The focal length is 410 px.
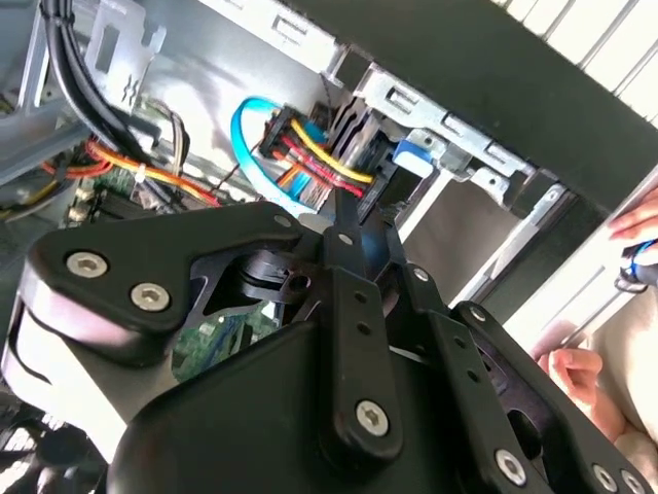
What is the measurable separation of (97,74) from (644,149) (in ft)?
0.935

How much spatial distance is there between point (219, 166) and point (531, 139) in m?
0.251

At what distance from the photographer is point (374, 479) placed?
6.2cm

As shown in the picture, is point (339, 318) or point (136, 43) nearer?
point (339, 318)

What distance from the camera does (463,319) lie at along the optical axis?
0.116 metres

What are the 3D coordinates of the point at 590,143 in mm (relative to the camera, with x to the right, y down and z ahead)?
(103, -39, 157)

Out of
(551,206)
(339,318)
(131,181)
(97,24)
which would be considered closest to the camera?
(339,318)

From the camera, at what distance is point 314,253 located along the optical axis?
4.55 inches

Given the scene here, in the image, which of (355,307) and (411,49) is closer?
(355,307)

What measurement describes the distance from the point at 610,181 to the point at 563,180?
0.77 inches

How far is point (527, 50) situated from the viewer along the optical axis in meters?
0.141

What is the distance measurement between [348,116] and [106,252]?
19.6 centimetres

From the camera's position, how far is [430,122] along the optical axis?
156mm

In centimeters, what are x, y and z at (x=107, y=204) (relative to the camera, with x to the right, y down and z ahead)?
(-17.7, -3.2, 32.5)

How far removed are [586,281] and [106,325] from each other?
455 mm

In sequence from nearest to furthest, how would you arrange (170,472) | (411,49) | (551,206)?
(170,472) → (411,49) → (551,206)

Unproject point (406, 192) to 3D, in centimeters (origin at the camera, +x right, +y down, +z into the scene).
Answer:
(3.6, -2.4, 18.8)

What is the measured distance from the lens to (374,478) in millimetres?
62

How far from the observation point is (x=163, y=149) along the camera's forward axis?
1.056ft

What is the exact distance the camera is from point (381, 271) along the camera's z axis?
0.130 meters

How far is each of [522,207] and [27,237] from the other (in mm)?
359

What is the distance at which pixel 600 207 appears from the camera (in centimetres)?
17.0

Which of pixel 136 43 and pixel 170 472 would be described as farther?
pixel 136 43
